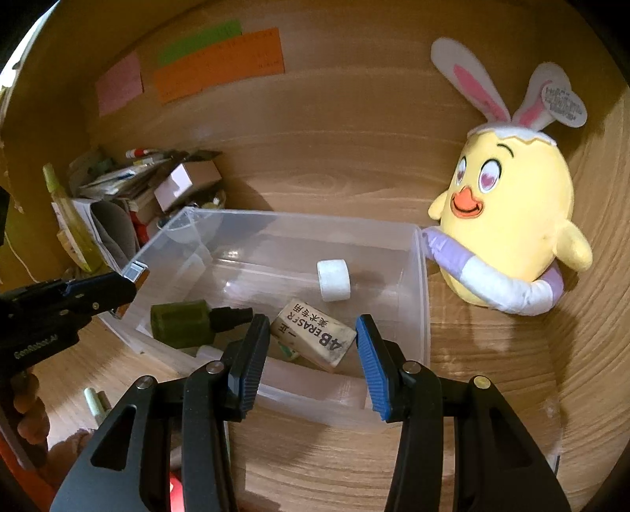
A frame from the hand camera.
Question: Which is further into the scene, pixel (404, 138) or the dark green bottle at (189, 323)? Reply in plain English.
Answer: Pixel (404, 138) is the more distant one.

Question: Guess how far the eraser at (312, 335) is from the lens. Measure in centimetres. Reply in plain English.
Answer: Looks like 11.3 cm.

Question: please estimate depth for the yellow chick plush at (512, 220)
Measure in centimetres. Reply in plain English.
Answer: 13.3 cm from the camera.

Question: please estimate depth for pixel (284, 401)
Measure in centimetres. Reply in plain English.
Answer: It's 10.4 cm away.

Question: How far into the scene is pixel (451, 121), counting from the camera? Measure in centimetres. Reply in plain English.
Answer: It's roughly 21.2 cm from the lens.

